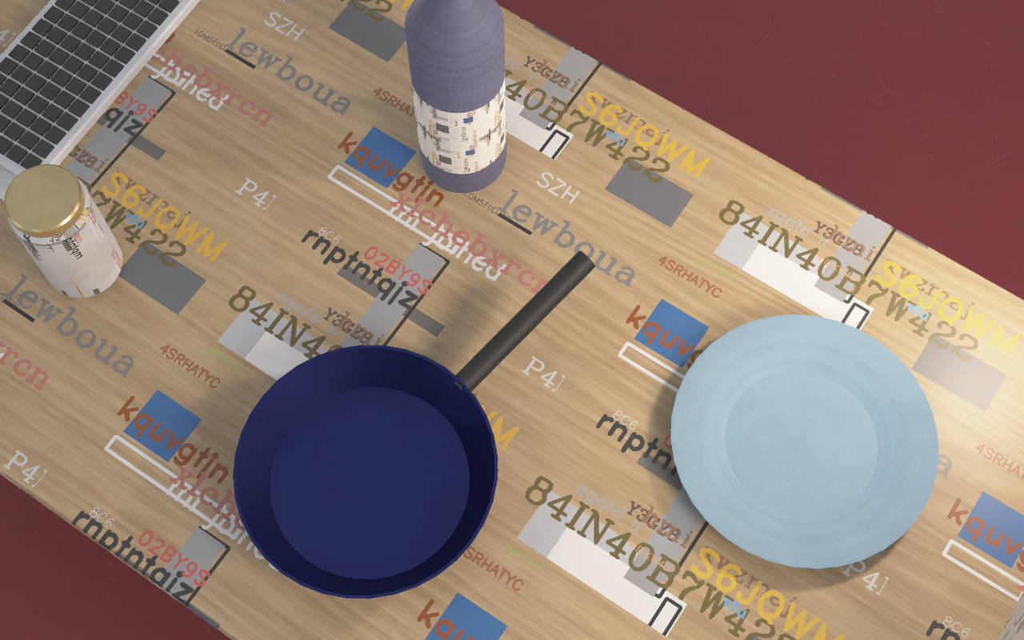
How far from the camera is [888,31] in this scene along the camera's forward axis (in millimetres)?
2378

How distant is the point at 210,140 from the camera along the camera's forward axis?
4.969 feet

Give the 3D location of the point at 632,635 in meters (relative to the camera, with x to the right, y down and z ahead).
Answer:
(0.108, 0.282, 1.312)

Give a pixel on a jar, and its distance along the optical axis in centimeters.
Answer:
[63, 230], 132.4 centimeters

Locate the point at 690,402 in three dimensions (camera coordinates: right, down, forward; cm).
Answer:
(16.8, 7.8, 138.1)

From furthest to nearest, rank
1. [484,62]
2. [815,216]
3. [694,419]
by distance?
[815,216] → [694,419] → [484,62]

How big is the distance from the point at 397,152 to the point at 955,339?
0.587 meters

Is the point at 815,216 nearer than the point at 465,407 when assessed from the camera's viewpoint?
No

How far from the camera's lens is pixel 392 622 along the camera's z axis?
131.7 centimetres

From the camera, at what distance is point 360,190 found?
1.490m

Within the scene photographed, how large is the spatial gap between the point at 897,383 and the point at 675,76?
3.486 ft

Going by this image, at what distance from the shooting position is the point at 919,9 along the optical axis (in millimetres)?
2395

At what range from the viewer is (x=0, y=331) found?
143.1 cm

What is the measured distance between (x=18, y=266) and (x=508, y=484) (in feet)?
1.762

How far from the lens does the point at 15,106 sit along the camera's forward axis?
151.2cm

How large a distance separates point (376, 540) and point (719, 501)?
317 mm

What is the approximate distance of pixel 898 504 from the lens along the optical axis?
1.343 metres

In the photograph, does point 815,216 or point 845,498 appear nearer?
point 845,498
